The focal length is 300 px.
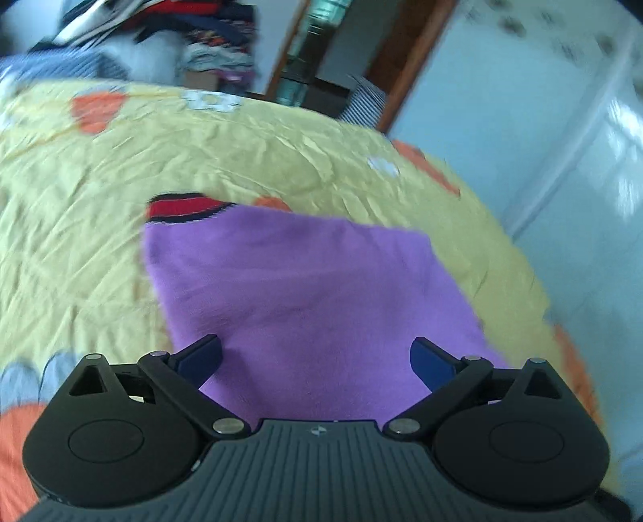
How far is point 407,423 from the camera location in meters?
0.06

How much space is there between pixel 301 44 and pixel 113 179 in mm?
4069

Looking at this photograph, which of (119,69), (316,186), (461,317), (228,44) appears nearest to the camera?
(461,317)

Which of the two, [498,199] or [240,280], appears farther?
[498,199]

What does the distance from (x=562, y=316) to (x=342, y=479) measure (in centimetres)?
82.4

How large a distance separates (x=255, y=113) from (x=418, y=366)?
0.42m

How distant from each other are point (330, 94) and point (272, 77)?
1740mm

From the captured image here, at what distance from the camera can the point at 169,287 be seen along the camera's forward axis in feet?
0.55

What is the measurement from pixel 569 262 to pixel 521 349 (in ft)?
1.71

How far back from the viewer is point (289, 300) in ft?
0.60

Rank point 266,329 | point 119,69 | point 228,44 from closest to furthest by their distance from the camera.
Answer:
point 266,329 → point 119,69 → point 228,44

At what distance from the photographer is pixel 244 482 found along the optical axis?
43mm

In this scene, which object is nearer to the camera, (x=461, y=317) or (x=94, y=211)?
(x=94, y=211)

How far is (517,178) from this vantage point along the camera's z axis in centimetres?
72.1

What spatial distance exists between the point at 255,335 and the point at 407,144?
0.58 metres

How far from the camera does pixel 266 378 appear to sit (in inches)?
5.55

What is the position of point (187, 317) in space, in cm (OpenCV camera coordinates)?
(-7.4, 2.7, 15.6)

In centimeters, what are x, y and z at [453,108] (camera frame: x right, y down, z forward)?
(52.0, -61.7, 94.3)

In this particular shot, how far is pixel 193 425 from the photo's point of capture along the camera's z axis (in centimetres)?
6.1

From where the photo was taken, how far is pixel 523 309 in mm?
328

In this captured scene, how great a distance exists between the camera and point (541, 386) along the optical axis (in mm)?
70

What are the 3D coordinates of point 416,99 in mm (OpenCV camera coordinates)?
(434, -754, 1122)
